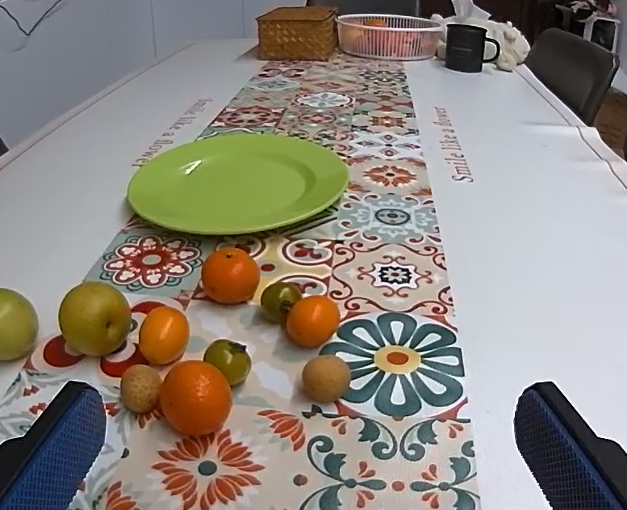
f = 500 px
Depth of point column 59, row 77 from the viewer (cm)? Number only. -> 141.3
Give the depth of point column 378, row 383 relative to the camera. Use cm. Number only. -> 29.5
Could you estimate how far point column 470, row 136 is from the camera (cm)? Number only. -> 64.8
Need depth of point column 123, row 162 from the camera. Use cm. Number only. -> 58.2
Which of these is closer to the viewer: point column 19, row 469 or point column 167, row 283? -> point column 19, row 469
